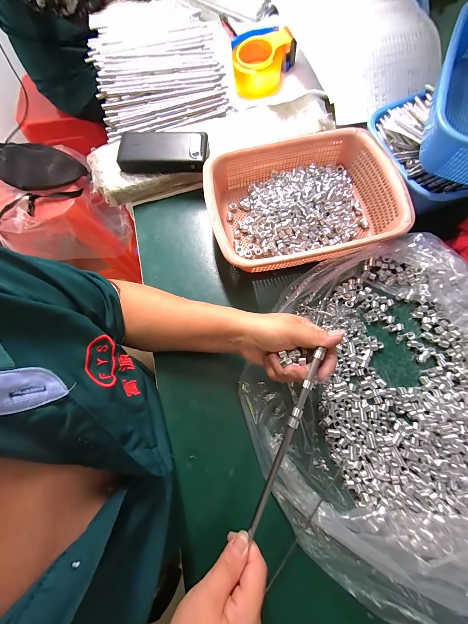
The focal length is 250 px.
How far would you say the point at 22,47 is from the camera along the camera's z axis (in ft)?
2.33

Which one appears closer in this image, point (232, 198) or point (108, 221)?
point (232, 198)

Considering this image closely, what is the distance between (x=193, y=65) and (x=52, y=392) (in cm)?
63.3

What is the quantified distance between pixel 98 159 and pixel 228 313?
0.38m

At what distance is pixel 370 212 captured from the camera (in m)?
0.43

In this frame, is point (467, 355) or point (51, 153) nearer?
point (467, 355)

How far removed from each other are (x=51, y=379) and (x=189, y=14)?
0.90 metres

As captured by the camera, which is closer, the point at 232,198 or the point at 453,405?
the point at 453,405

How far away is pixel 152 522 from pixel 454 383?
1.365 ft

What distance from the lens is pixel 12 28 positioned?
26.17 inches

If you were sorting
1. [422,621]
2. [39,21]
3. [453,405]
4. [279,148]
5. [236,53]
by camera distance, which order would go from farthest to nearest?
[39,21]
[236,53]
[279,148]
[453,405]
[422,621]

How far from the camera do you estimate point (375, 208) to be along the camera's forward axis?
41.7 cm

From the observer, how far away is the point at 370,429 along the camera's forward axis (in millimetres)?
343

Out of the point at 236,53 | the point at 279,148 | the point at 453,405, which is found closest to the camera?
the point at 453,405

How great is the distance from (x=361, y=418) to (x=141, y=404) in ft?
0.96

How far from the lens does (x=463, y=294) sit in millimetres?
368

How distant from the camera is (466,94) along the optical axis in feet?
1.26

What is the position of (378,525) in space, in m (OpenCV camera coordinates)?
(0.177, 0.262, 0.305)

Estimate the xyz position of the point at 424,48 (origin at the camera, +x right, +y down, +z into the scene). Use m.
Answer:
(0.361, -0.501, 0.473)

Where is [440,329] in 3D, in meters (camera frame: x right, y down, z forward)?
(0.314, 0.026, 0.379)

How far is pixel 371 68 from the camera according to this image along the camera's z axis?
0.47m

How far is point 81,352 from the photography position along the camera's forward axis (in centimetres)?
21.1

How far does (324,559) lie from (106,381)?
32.7cm
